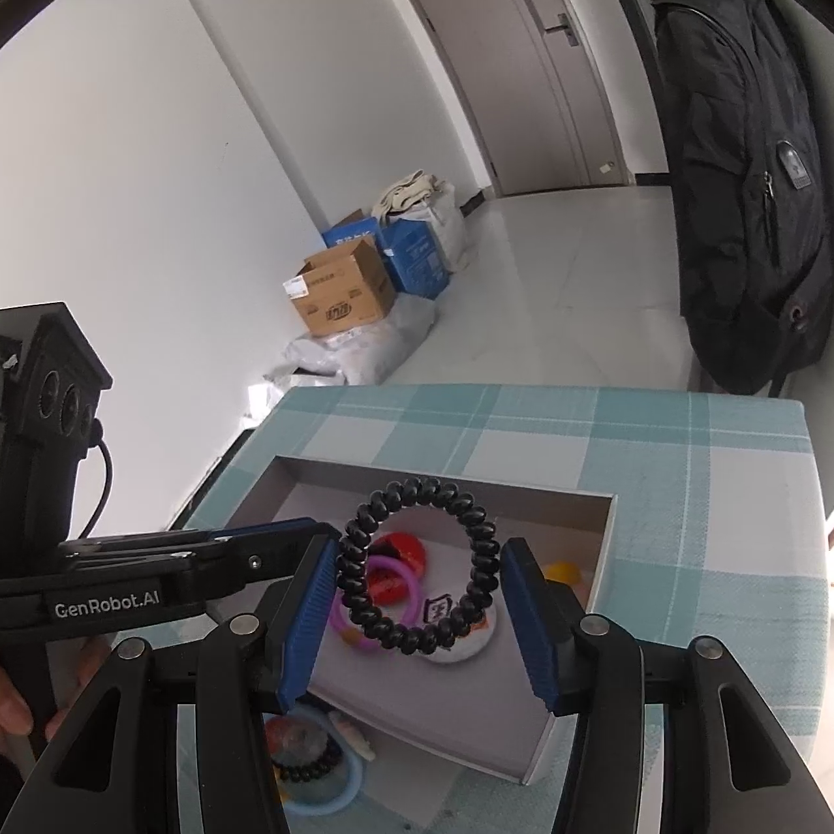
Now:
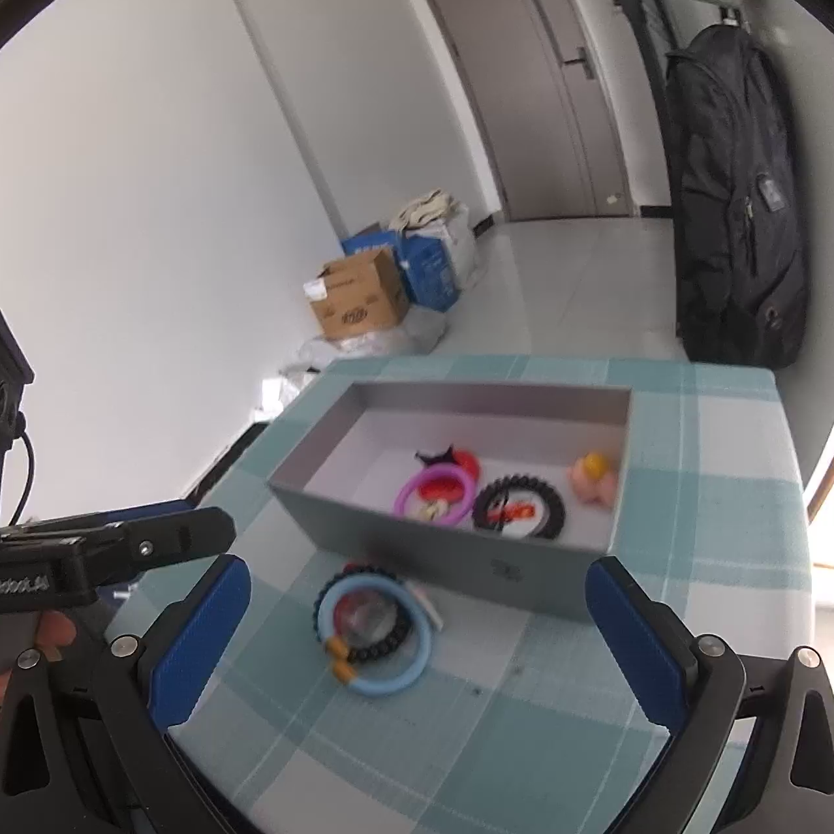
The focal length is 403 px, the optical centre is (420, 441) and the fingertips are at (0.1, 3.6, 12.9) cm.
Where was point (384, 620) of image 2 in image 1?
[316, 743]
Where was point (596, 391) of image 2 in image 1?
[569, 496]
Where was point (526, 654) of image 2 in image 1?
[459, 801]
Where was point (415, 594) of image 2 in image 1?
[342, 728]
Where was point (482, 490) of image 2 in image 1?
[428, 592]
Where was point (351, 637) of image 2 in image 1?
[284, 755]
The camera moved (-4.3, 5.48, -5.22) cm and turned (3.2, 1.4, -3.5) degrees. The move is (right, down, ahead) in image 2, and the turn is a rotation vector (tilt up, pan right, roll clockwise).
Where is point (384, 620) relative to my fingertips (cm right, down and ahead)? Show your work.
In image 1: (316, 743)
Lens distortion: too large to triangulate
Estimated depth ≈ 19.4 cm
Right of the camera ≈ -1.8 cm
Down from the camera ≈ 9.3 cm
Offset = (right, down, depth) - fingertips = (-1.8, 9.3, 19.4) - (0.1, 3.6, 12.9) = (-1.9, 5.7, 6.5) cm
If I closed now, would that point be between the fingertips? no
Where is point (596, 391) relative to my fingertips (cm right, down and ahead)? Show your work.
In image 1: (569, 496)
Lens distortion: small
With the camera's turn undone = (569, 496) rotated by (-3.2, -1.4, 3.5) degrees = (555, 527)
Disparity in y = 527 - 391 = 136 px
Pixels from centre = 527 - 441 = 86 px
Depth = (focal length × move down - pixels from centre × move ahead) / disparity = (403 × 5.48 - 86 × (-5.22)) / 136 = (2208.44 - (-448.92)) / 136 = 2657.36 / 136 = 19.5 cm
Right of the camera ≈ 9.3 cm
Down from the camera ≈ -2.6 cm
Offset = (right, down, depth) - fingertips = (9.3, -2.6, 19.5) - (0.1, 3.6, 12.9) = (9.2, -6.2, 6.6) cm
If I closed now, would that point be between the fingertips? no
